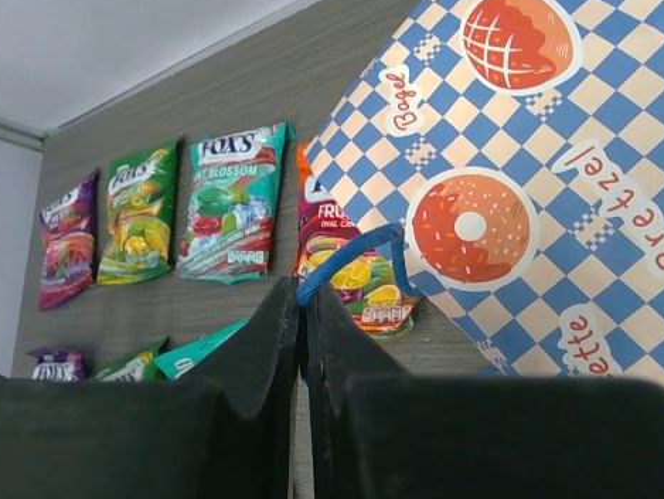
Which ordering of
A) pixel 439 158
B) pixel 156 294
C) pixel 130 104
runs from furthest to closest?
pixel 130 104, pixel 156 294, pixel 439 158

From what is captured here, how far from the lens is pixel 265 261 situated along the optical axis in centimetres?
50.5

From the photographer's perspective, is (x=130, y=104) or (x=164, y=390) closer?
(x=164, y=390)

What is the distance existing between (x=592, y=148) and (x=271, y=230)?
0.349 meters

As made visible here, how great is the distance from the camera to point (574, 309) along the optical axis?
0.634ft

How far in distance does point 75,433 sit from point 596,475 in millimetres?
30

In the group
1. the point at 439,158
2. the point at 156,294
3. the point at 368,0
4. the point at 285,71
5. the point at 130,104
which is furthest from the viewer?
the point at 130,104

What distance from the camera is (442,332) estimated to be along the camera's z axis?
403 millimetres

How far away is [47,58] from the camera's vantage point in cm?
69.0

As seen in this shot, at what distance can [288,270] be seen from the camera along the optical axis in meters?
0.503

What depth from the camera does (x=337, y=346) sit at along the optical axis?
9.6 cm

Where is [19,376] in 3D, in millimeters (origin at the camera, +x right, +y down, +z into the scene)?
(-459, 186, 802)

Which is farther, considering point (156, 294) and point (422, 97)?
point (156, 294)

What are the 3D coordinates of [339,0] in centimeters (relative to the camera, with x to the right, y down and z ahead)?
(0.7, -24.0, 52.5)

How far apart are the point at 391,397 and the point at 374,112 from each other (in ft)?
0.744

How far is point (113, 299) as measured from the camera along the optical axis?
0.676 metres

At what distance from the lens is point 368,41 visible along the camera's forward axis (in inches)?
19.38

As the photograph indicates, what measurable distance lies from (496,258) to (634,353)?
5.4 centimetres

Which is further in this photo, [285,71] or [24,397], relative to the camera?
[285,71]

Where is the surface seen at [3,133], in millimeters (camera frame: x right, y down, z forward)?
(-534, -187, 870)

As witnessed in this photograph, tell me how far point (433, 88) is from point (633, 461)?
0.224m

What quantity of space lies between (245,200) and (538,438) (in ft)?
1.628

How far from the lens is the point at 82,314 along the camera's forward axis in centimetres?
71.6
